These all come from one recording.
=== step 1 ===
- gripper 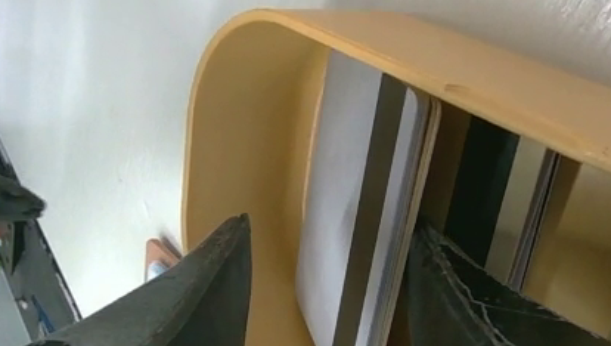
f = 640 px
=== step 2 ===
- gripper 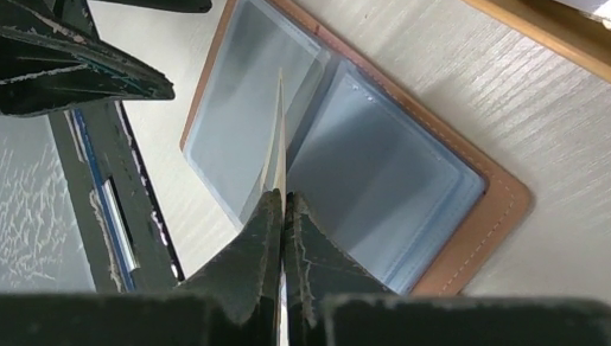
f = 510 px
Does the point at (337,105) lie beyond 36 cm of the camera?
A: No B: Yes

A

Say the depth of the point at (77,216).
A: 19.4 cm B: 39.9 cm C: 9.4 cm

B

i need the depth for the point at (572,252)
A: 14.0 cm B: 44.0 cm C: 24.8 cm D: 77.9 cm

A

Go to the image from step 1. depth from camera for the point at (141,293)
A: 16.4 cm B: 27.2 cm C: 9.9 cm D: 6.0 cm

C

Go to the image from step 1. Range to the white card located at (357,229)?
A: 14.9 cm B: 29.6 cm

A

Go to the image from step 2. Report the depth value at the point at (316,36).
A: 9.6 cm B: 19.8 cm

B

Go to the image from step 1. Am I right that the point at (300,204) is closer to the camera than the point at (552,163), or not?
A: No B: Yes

A

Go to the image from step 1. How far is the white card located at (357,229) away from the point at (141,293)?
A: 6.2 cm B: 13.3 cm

A

